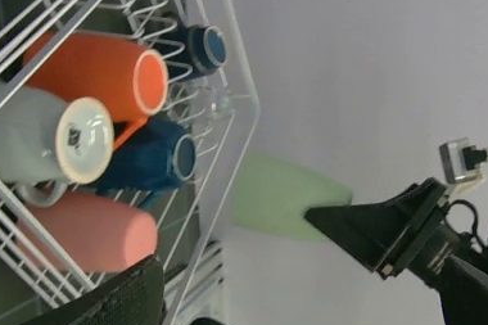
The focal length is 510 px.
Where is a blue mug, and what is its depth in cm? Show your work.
Location: (154, 162)
Edge pixels: (125, 143), (168, 189)
Apparent size = sqrt((168 - 125)^2 + (189 - 143)^2) = 63 px
True size ≈ 6.0 cm
Depth = focal length * true size / apparent size = 510 * 6.0 / 63 = 48.6 cm
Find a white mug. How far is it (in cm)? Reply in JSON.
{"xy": [41, 139], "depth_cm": 35.6}
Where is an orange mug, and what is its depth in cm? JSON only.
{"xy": [112, 70], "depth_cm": 42.3}
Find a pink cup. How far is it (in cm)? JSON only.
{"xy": [107, 235], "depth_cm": 43.7}
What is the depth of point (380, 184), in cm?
81.5
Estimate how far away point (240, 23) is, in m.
0.80
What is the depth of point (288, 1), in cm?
77.5
